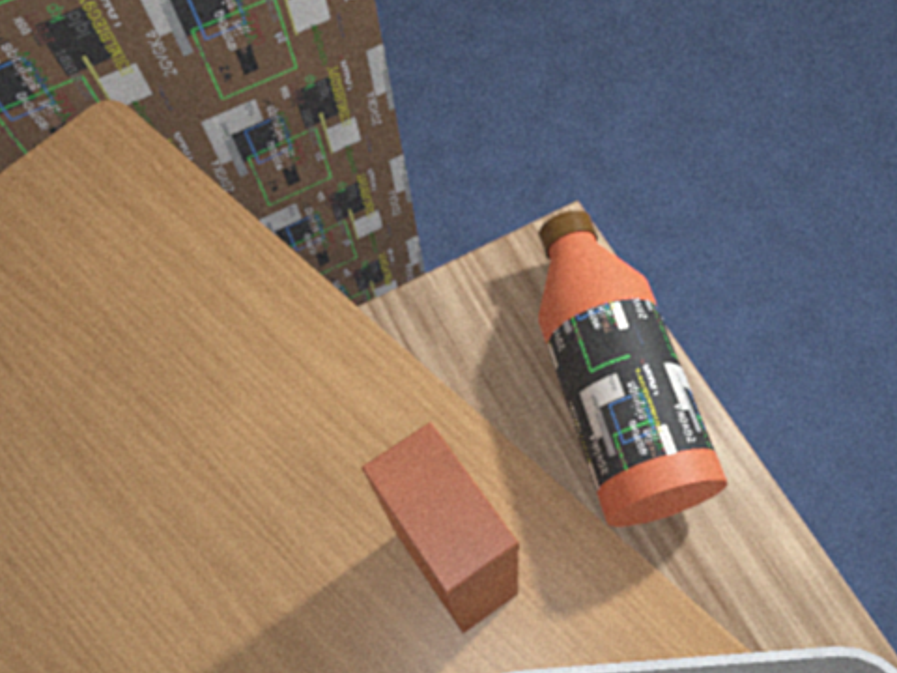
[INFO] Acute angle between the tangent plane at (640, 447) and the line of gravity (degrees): 71
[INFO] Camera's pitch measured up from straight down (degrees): 26
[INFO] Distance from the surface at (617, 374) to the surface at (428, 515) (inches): 5
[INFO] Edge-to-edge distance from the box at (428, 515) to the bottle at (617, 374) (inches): 2
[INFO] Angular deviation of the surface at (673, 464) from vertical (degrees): 86
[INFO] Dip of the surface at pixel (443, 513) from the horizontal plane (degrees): 0
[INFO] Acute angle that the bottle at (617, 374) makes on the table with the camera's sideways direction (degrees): 75
